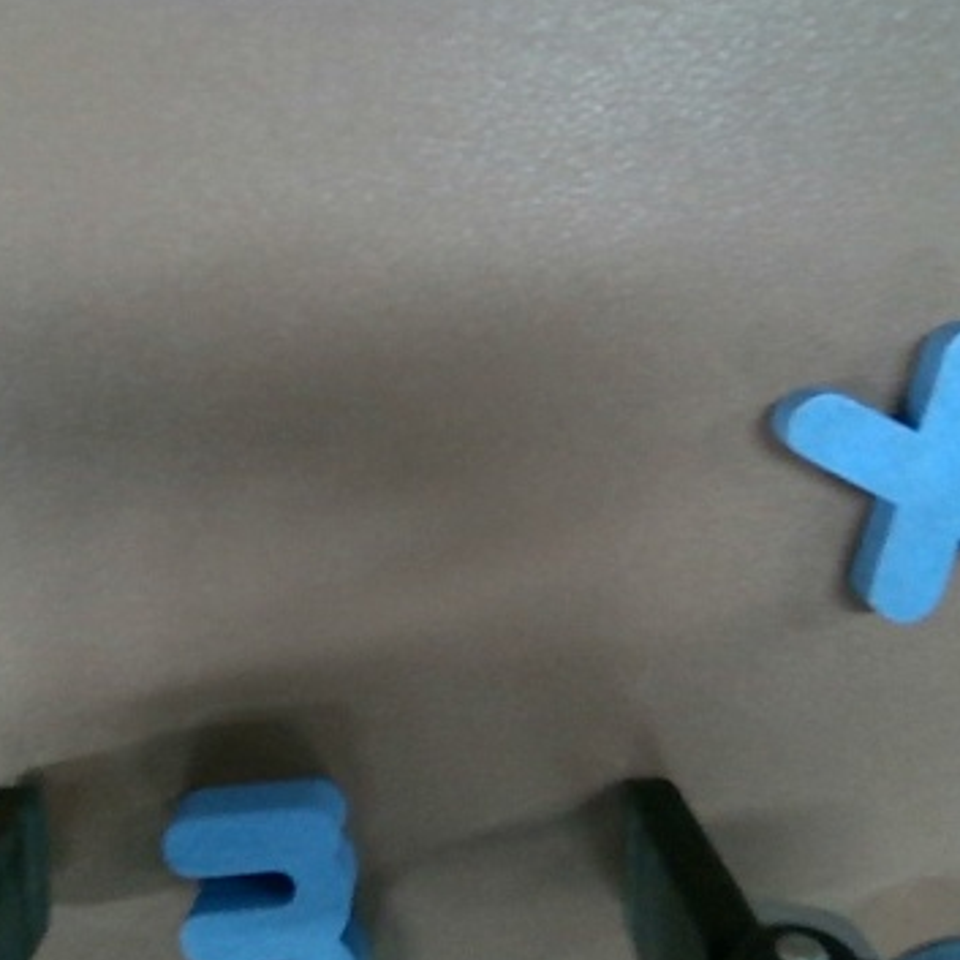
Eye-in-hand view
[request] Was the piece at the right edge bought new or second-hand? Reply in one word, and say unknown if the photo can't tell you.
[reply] Unknown
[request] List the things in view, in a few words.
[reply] Blue letter-shaped pieces, dark gripper jaws, greyish-brown surface
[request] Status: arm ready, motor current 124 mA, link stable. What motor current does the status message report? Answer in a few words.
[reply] 124 mA
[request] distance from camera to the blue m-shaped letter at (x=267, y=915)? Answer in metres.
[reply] ~0.139 metres
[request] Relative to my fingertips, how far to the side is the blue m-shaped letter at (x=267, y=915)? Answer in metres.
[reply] 0.007 metres to the left
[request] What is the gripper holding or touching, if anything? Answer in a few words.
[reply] Nothing, its jaws are open
